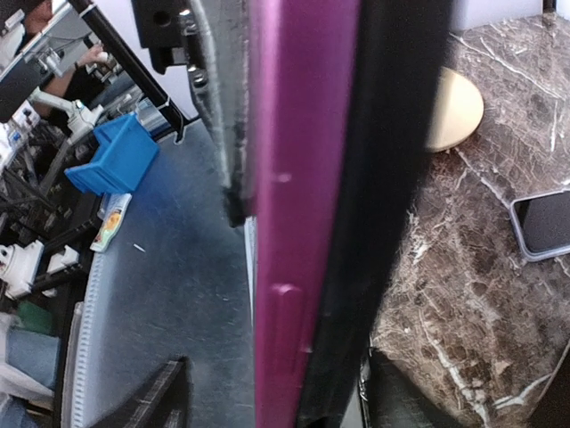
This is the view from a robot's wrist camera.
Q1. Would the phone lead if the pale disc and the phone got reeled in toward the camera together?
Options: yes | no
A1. yes

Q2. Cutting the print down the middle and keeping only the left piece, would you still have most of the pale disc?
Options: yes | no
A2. no

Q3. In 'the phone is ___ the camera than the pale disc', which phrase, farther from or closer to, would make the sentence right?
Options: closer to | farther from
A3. closer to

